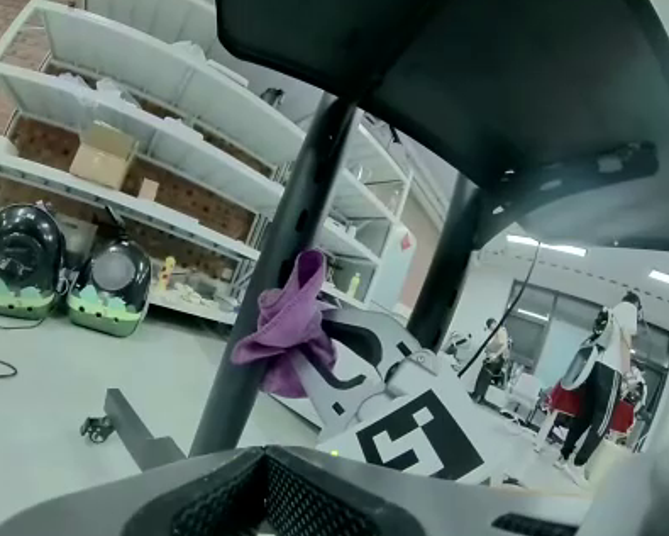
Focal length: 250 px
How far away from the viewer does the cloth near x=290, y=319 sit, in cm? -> Estimated at 20 cm.
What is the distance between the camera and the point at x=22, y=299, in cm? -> I'd estimate 45 cm.
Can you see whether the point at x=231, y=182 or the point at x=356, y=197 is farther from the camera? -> That would be the point at x=356, y=197.
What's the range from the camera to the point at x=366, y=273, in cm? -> The point at x=366, y=273 sits about 256 cm away.
